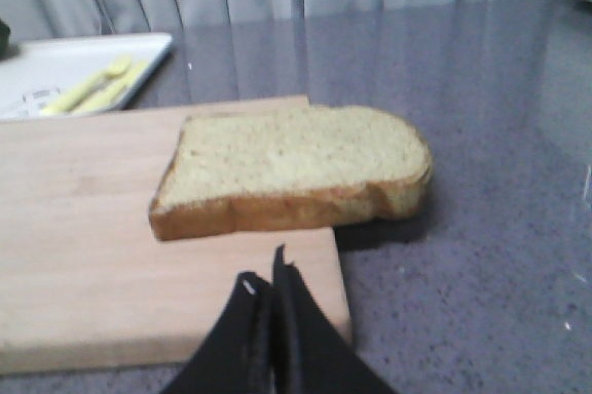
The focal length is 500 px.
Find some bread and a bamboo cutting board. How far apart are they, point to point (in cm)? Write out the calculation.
Bread: pixel (300, 166), depth ≈ 26.4 cm
Bamboo cutting board: pixel (56, 278), depth ≈ 23.1 cm
Offset across the image ≈ 12.5 cm
Depth offset = 26.4 − 23.1 = 3.3 cm
Distance = √(offset across the image² + depth offset²) = √(12.5² + 3.3²) = 12.9 cm
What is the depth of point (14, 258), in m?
0.249
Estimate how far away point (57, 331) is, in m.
0.202
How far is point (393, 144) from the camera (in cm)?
27.8
